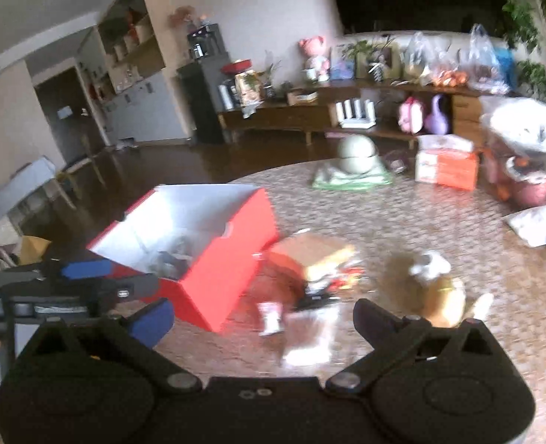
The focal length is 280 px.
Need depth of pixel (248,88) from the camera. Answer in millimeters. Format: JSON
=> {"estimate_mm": 2225}
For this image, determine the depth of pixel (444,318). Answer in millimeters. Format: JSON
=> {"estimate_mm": 246}
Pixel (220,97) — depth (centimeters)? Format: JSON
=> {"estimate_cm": 238.1}
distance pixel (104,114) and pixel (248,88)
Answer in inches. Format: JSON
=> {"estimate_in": 142.8}
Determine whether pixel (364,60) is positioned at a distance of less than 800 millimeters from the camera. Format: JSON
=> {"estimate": false}
